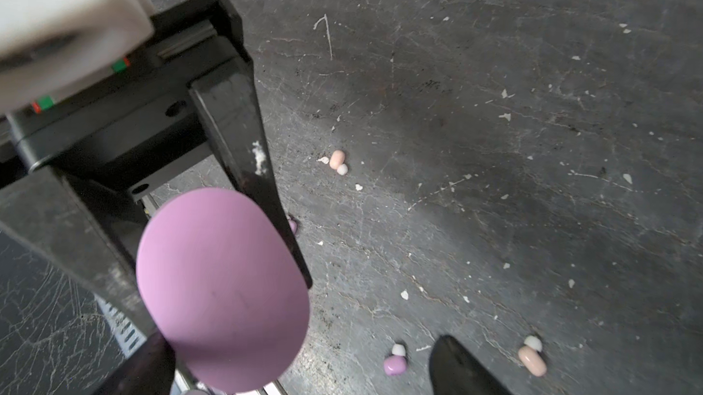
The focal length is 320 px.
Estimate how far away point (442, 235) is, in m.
0.329
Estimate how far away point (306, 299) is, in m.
0.105
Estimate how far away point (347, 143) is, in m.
0.385
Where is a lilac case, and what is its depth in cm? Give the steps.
Location: (222, 290)
Edge pixels: (171, 200), (276, 379)
Apparent span = sqrt((276 - 171)^2 + (379 - 200)^2) = 208 px
Actual span: about 6.0 cm
Depth = focal length * actual span / apparent span = 320 * 6.0 / 208 = 9.2 cm
